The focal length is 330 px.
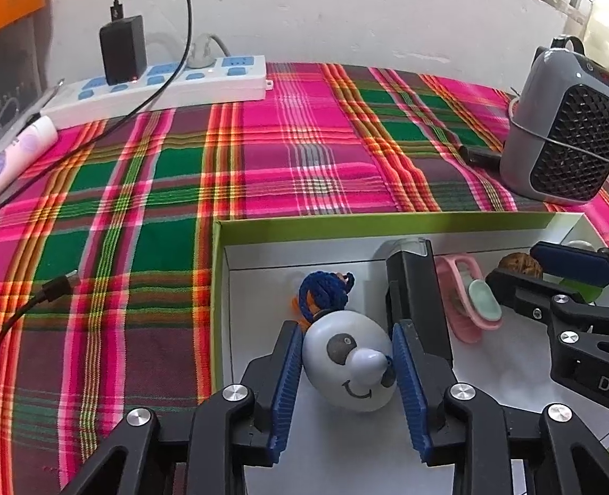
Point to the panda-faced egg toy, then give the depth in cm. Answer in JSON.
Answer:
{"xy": [351, 362], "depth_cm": 10.8}

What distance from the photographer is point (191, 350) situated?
136mm

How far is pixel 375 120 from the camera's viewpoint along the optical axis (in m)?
0.286

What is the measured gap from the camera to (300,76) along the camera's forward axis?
0.343m

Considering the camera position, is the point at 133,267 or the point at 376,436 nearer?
the point at 376,436

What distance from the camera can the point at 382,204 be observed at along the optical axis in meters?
0.205

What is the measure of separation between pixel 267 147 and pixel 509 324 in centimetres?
20.3

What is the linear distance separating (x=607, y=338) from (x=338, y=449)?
0.108 m

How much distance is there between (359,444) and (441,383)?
0.186ft

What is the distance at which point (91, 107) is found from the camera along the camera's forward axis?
253mm

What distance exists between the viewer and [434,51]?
0.432 metres

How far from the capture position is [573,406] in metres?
0.117

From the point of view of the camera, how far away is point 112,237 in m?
0.174

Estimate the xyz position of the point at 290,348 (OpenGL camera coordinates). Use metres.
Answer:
(-0.005, -0.033, -0.102)

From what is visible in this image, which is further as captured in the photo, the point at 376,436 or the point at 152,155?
the point at 152,155

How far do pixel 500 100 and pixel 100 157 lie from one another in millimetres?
500

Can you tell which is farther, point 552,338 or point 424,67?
point 424,67

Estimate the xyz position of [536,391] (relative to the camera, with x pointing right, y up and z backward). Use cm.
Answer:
(11.6, -7.5, -12.5)
